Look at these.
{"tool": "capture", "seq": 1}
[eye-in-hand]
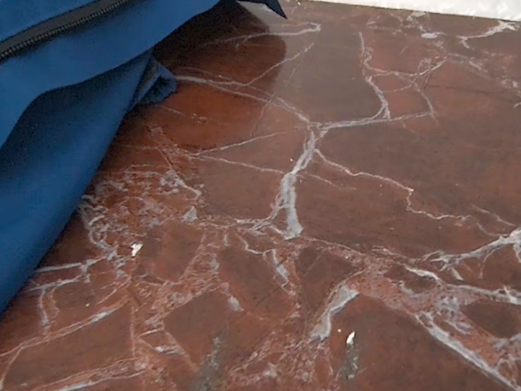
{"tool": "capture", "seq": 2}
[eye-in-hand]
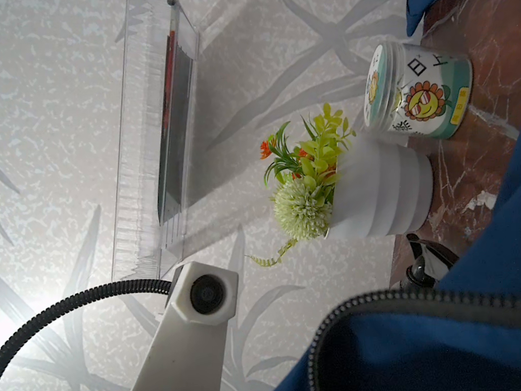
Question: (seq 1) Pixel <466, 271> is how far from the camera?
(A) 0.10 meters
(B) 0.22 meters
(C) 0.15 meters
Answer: B

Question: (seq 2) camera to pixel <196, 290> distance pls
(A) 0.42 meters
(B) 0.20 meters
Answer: B

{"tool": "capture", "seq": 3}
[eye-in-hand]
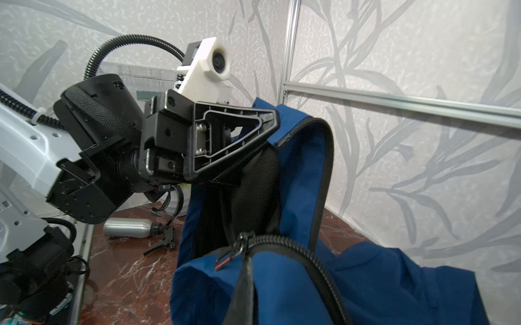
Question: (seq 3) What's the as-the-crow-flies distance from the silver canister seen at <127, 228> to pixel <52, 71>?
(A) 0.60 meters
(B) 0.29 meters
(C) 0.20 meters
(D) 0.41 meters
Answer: D

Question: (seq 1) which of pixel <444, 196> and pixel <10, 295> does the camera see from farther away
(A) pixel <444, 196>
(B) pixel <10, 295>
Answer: A

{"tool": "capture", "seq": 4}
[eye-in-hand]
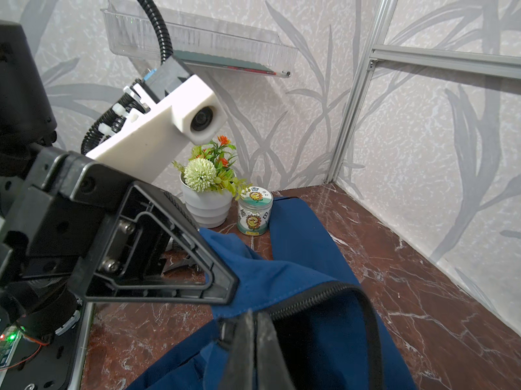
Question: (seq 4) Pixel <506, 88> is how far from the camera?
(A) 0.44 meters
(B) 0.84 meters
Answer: A

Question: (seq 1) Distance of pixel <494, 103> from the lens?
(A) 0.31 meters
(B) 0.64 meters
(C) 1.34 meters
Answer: A

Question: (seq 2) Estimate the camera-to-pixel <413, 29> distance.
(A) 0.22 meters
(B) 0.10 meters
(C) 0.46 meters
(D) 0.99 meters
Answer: C

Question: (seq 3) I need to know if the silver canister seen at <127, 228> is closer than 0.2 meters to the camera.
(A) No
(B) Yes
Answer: A

